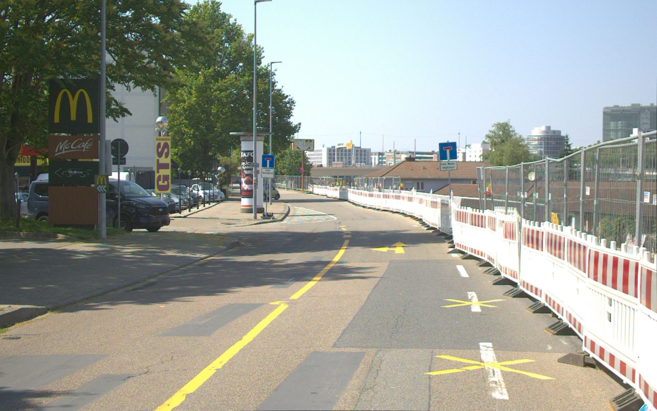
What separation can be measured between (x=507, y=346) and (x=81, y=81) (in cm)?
2313

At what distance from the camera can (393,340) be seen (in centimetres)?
1174

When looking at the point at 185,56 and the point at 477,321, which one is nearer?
the point at 477,321

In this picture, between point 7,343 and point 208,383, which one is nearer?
point 208,383

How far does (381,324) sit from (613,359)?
4239mm

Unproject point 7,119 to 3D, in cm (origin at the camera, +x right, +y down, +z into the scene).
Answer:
(-924, -236, 3393)

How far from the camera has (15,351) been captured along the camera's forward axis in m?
11.4

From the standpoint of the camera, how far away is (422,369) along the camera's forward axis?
32.4 feet

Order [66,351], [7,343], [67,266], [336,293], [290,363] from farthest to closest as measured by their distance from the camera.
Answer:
[67,266] → [336,293] → [7,343] → [66,351] → [290,363]

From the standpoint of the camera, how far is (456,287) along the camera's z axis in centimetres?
1816

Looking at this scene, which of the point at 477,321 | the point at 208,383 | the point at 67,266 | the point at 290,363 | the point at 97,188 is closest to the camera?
the point at 208,383

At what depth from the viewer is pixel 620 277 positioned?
29.6ft

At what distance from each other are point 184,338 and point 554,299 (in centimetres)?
474

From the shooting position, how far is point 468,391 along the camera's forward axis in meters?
8.81

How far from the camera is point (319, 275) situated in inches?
807

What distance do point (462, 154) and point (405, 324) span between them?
87.9ft

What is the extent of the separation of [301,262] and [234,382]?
52.0 feet

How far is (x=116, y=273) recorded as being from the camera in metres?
21.0

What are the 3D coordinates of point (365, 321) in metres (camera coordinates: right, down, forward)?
(0.45, 1.35, 13.24)

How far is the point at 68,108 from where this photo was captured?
111 ft

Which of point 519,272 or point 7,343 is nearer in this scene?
point 7,343

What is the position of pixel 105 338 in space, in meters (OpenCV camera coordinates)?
(-2.31, 1.43, 12.26)

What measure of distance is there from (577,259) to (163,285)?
30.2ft
